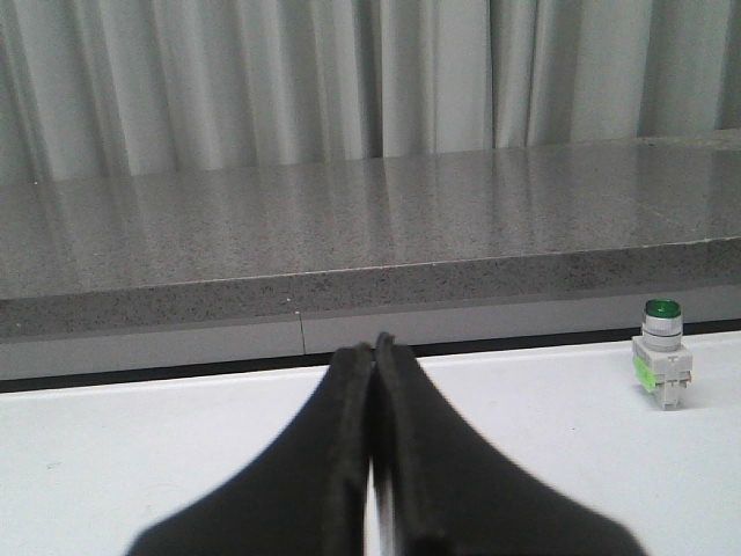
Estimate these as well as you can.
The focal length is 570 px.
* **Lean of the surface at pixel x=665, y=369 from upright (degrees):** 2 deg
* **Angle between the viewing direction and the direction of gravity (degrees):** 69 deg
